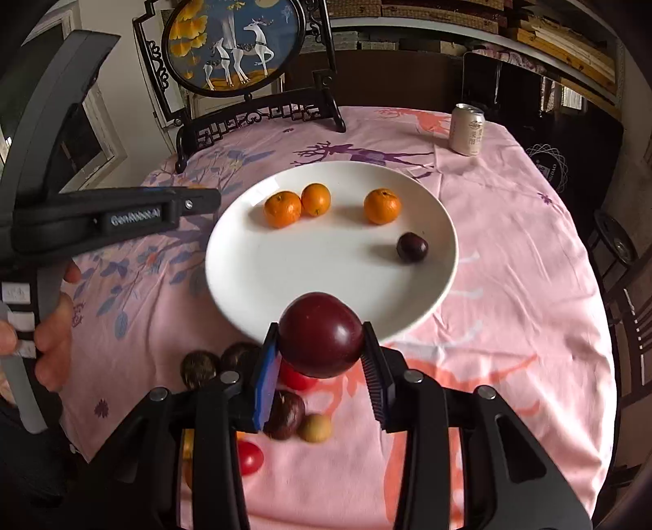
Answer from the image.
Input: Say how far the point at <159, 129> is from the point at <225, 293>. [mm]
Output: Roughly 1498 mm.
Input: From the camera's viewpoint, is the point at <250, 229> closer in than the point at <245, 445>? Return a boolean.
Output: False
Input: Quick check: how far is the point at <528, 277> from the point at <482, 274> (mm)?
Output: Roughly 63 mm.
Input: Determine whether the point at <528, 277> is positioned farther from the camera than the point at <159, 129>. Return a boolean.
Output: False
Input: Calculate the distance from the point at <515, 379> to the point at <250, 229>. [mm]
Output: Roughly 322 mm.
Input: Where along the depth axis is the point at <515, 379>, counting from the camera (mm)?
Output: Roughly 152 mm.
